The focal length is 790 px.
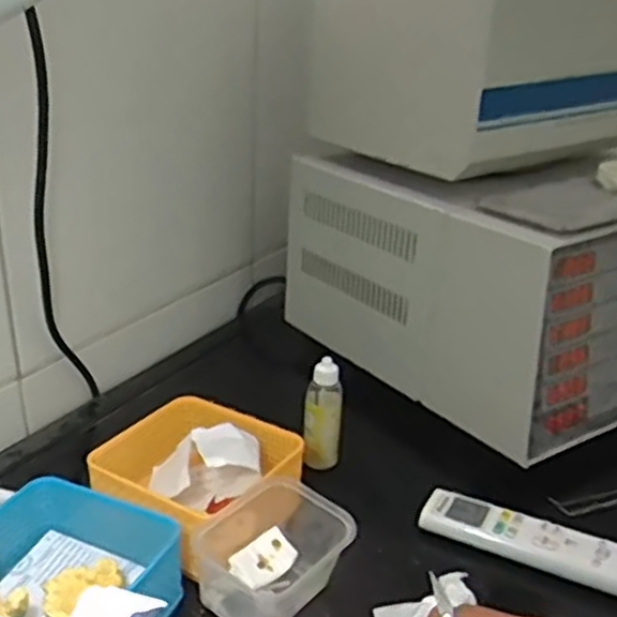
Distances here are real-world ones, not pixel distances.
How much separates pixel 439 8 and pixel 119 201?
451 millimetres

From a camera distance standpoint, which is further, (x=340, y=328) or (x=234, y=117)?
(x=234, y=117)

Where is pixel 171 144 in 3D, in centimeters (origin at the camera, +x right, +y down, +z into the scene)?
(-16.4, -19.4, 94.9)

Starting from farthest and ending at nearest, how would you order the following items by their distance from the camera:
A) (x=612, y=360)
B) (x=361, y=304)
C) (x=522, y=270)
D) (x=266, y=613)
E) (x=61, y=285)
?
(x=61, y=285), (x=361, y=304), (x=612, y=360), (x=522, y=270), (x=266, y=613)

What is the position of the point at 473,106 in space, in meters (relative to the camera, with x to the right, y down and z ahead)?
(0.132, -0.163, 0.687)

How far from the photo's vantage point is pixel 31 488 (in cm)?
55.4

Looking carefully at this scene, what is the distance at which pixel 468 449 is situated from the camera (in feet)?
2.496

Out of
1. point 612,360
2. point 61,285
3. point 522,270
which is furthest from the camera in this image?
point 61,285

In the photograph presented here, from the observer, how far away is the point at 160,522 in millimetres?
526

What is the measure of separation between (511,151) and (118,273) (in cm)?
48.9

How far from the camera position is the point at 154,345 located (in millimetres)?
1022

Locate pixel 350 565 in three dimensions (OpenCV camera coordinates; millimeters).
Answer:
(31, 188, 573)

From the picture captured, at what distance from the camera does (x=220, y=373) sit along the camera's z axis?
1.028 meters

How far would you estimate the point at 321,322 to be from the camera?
89.4cm

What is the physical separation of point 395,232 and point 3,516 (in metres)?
0.440

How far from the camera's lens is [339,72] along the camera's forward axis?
0.778m

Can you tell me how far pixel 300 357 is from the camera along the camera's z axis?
98.2cm

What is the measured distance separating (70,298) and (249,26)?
0.378 meters

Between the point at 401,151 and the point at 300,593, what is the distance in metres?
0.422

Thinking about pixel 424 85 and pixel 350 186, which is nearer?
pixel 424 85

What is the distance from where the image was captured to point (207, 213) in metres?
1.004

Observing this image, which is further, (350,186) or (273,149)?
(273,149)

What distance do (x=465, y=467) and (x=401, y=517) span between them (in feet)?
0.345
